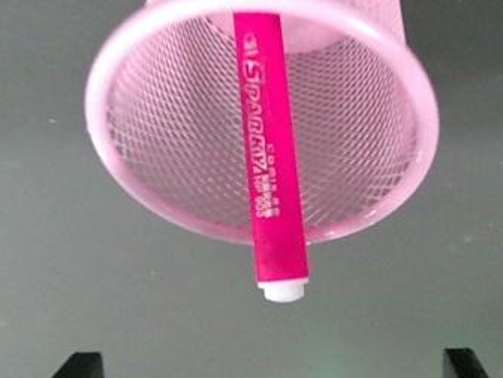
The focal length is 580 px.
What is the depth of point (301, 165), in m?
0.201
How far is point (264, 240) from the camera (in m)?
0.161
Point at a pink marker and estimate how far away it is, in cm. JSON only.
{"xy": [273, 192], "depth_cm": 16.1}
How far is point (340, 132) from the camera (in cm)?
20.4
